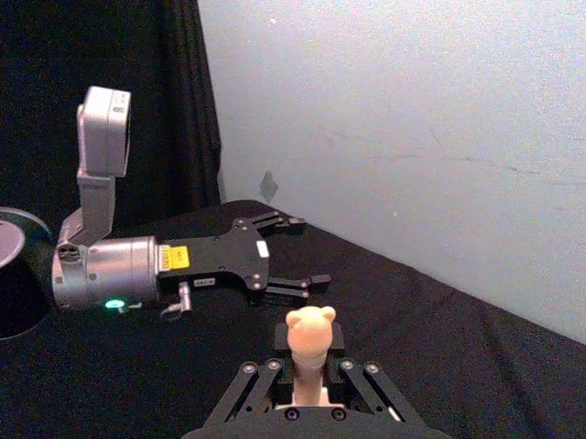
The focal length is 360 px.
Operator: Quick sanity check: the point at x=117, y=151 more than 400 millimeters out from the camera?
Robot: No.
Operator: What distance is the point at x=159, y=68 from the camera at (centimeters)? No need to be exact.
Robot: 84 centimeters, roughly.
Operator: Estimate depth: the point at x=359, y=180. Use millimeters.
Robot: The depth is 593 millimeters.
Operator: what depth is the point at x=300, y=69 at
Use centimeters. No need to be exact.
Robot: Estimated at 63 centimeters.
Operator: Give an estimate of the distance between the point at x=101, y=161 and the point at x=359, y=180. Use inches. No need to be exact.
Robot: Roughly 17 inches.
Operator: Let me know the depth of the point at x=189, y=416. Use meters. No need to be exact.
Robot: The depth is 0.32 meters.
